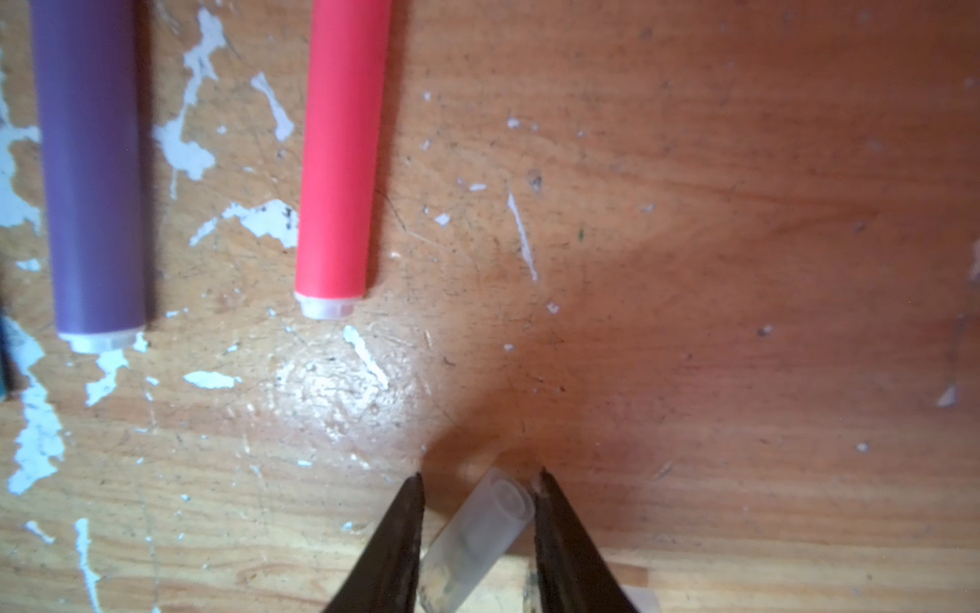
Which way should a wrist camera swing, left or right, to re-center its view from the purple pen at (x=90, y=174) to the translucent pen cap at (x=478, y=535)?

Right

To crop this photo so the translucent pen cap at (x=478, y=535) is cut out but the purple pen at (x=90, y=174) stays in, which side should be trimmed: left or right?

Right

